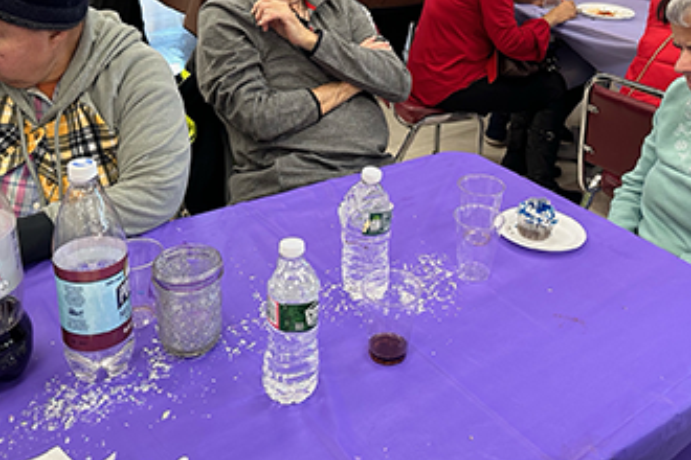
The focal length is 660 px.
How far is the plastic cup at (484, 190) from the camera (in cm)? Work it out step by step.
Endpoints: (457, 187), (505, 187)
Real size ≈ 9.4 cm
Size in the image = 505 - 457 = 48 px
Distance = focal length × real size / size in the image = 660 × 9.4 / 48 = 129.2 cm
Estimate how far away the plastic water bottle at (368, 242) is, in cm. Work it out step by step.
Endpoints: (364, 167), (364, 300)
Real size ≈ 23.4 cm
Size in the image = 300 - 167 = 133 px
Distance = focal length × real size / size in the image = 660 × 23.4 / 133 = 116.1 cm
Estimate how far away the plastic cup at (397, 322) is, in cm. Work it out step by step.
Endpoints: (404, 270), (376, 363)
Real size ≈ 15.6 cm
Size in the image = √((404 - 376)² + (363 - 270)²) = 97 px
Distance = focal length × real size / size in the image = 660 × 15.6 / 97 = 106.1 cm
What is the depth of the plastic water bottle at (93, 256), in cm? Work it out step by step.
Endpoints: (80, 157), (101, 380)
Real size ≈ 30.2 cm
Size in the image = √((101 - 80)² + (380 - 157)²) = 224 px
Distance = focal length × real size / size in the image = 660 × 30.2 / 224 = 89.0 cm
